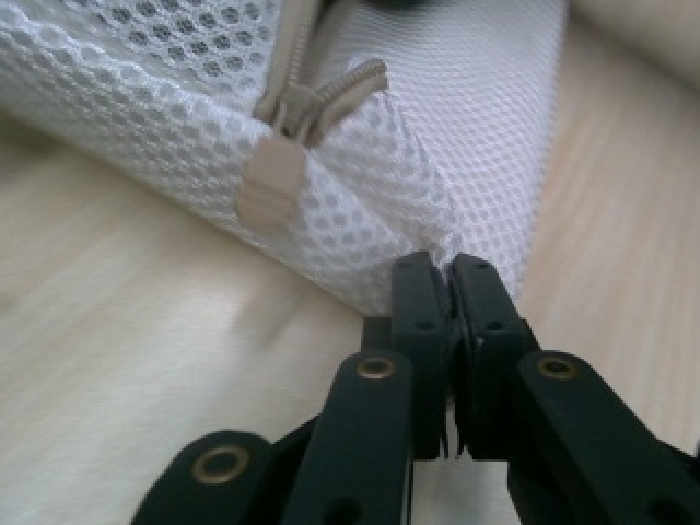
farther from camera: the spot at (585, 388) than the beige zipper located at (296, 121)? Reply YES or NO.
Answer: NO.
